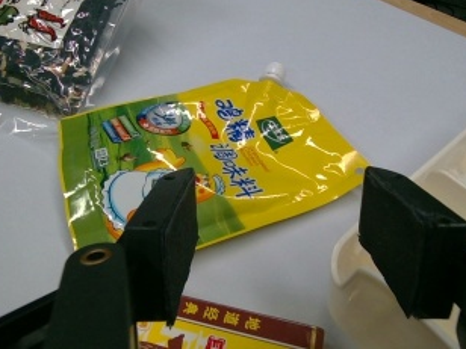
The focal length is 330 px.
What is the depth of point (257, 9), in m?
0.410
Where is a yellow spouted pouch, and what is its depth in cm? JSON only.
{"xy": [241, 129], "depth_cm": 26.8}
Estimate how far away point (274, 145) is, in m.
0.259
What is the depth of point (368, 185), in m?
0.093
